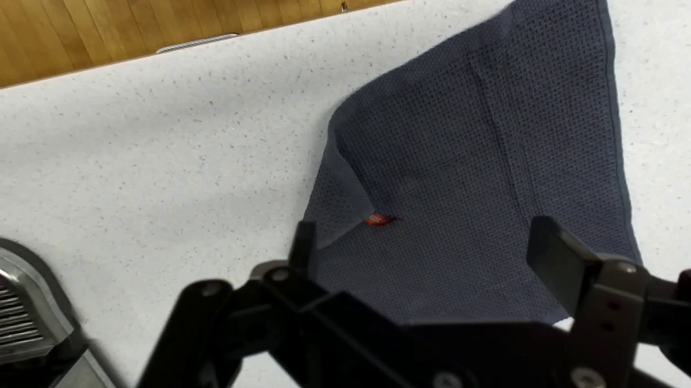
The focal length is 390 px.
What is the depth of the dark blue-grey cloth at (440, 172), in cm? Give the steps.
Actual span: about 28.3 cm
Opposite edges: (313, 189), (621, 150)
Apparent span = sqrt((621 - 313)^2 + (189 - 150)^2) = 310 px
Distance = focal length * actual span / apparent span = 390 * 28.3 / 310 = 35.6 cm
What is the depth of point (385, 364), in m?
0.074
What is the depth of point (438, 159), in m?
0.363
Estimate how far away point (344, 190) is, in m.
0.351
